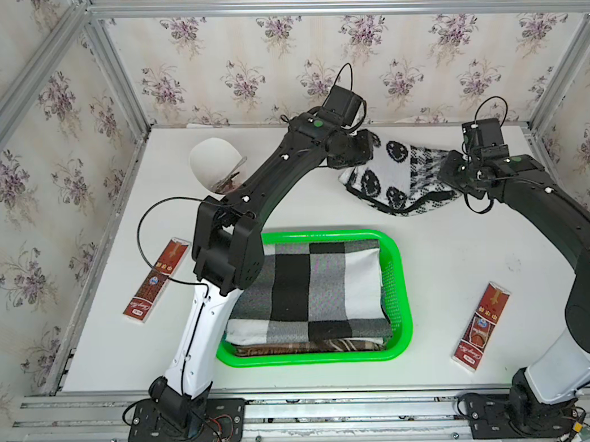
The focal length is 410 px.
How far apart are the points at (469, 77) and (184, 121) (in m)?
0.844
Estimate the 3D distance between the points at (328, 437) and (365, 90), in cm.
84.0
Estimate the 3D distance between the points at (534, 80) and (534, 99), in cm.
7.5
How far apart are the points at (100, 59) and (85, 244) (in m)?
0.460
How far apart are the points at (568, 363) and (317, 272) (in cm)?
47.2
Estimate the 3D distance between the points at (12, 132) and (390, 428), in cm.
84.3
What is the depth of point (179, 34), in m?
1.047
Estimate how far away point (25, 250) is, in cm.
79.4
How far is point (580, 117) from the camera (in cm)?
108.1
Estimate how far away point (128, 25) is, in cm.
101.2
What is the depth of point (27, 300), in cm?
79.6
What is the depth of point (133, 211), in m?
1.057
